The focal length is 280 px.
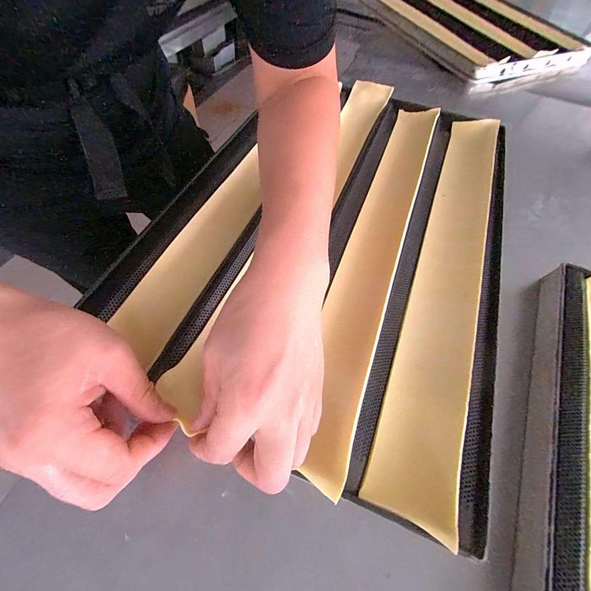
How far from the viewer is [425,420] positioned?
249 millimetres

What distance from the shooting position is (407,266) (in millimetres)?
336

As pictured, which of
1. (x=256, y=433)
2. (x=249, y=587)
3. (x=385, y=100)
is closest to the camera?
(x=256, y=433)

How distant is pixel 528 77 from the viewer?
0.675 metres

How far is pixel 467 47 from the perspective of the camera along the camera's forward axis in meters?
0.661

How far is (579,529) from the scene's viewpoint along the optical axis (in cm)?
21.1

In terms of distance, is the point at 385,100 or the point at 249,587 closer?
the point at 249,587

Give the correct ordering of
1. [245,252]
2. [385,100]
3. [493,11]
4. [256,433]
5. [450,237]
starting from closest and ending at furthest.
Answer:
1. [256,433]
2. [245,252]
3. [450,237]
4. [385,100]
5. [493,11]

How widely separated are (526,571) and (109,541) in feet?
1.052

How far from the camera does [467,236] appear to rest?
352mm

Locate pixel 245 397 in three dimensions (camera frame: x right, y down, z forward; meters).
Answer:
(-0.029, 0.060, 0.164)

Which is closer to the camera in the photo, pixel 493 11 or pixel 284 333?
pixel 284 333

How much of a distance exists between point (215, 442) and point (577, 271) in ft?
1.424

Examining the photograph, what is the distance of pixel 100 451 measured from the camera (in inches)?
6.46

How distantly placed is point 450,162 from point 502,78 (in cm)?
40.8

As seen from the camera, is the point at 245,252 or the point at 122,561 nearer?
the point at 122,561

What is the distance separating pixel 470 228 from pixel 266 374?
332 millimetres

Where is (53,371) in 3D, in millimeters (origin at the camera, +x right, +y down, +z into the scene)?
(-141, 44, 163)

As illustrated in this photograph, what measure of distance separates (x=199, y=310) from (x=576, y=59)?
3.471 feet

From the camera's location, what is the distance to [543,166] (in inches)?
21.02

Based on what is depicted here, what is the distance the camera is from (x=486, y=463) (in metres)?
0.230

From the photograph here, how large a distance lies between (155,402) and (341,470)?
150 mm

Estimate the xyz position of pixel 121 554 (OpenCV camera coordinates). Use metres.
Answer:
(-0.131, 0.194, 0.211)
